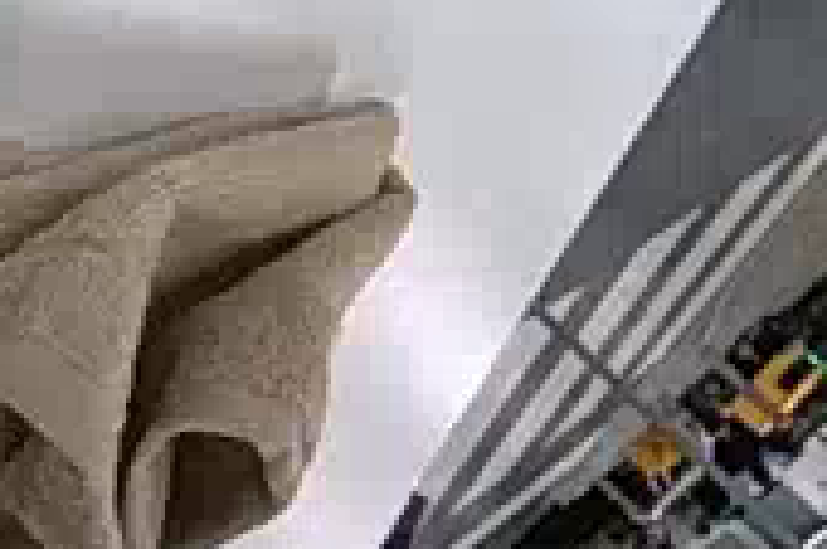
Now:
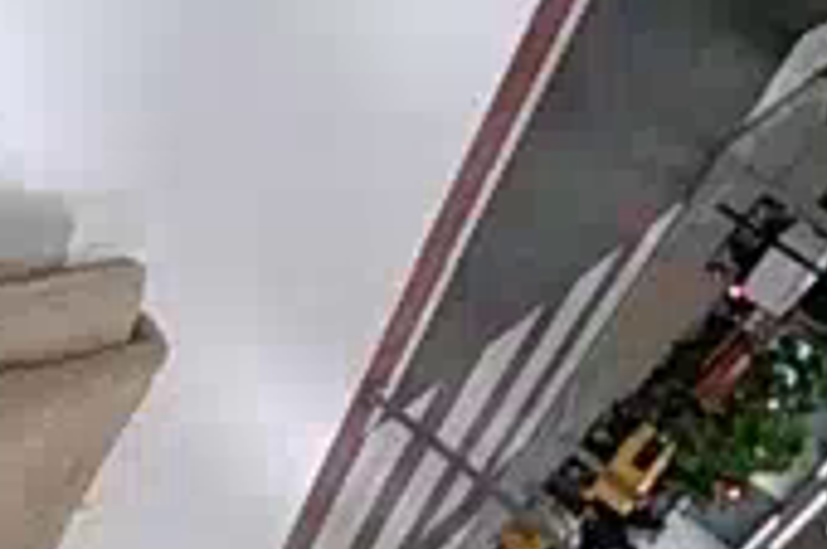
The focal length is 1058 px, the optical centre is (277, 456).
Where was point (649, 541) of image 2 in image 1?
[783, 466]
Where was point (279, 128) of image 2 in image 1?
out of view
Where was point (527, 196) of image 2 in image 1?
[703, 86]
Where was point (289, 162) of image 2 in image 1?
out of view
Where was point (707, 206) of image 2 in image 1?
out of view
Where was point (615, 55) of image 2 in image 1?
out of view
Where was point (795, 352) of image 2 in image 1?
out of view
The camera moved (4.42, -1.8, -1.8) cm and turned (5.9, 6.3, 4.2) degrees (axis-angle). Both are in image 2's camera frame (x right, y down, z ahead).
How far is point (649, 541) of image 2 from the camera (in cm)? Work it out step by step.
Match in image 1: (783, 466)
Lens distortion: small
Corrected for the turn = (783, 466) rotated by (-5.9, -6.3, -4.2) degrees = (652, 541)
Shift in x = 652 - 649 = 3 px, too small to triangulate
Depth by eye ≈ 980.5 cm
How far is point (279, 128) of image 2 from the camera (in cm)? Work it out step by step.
Match in image 1: out of view, so can't triangulate
Depth by eye ≈ 39.9 cm
